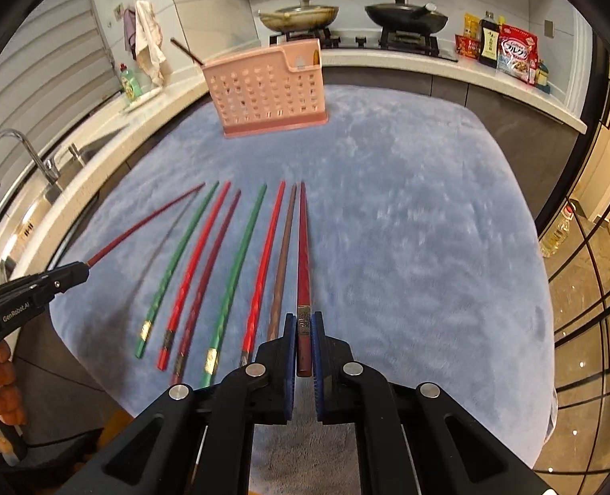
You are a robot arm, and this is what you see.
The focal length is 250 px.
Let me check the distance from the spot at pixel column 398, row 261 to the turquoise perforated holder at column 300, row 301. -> There isn't a turquoise perforated holder in this view.
At which pixel can you see the holder, and how far away, in inches? -> column 267, row 96, 13.3 inches
